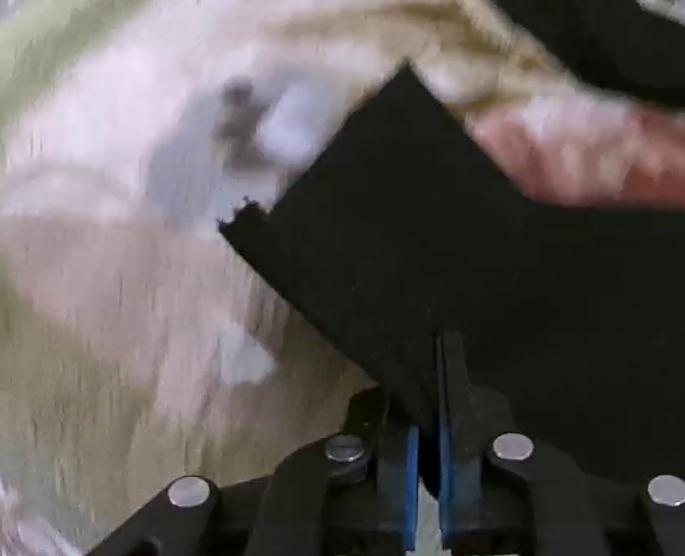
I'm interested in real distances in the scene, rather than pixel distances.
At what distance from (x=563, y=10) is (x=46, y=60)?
0.939 ft

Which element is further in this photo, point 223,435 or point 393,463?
point 223,435

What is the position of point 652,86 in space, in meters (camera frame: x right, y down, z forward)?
(0.187, -0.114, 0.245)

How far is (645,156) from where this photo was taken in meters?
0.236

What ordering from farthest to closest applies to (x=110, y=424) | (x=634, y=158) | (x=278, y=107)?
1. (x=634, y=158)
2. (x=278, y=107)
3. (x=110, y=424)

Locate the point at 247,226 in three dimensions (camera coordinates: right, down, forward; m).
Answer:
(-0.022, -0.012, 0.114)

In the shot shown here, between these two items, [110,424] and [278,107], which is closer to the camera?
[110,424]

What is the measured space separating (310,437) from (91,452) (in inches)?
2.86

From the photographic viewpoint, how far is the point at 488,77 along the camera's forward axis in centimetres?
24.1

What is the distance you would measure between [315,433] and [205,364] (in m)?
0.041

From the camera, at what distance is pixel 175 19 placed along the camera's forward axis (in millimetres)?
218

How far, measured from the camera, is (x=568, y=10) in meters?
0.253

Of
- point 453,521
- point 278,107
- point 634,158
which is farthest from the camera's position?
point 634,158

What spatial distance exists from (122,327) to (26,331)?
39 millimetres

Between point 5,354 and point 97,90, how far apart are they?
0.376 feet

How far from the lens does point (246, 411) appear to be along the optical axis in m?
0.153

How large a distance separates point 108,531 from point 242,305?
0.090 m

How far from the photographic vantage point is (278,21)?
232mm

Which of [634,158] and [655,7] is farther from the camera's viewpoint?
[655,7]

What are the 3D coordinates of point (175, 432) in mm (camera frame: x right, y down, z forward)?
(-54, 49, 148)

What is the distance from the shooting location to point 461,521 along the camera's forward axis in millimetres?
67

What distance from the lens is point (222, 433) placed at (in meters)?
0.149

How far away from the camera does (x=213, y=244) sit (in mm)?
175
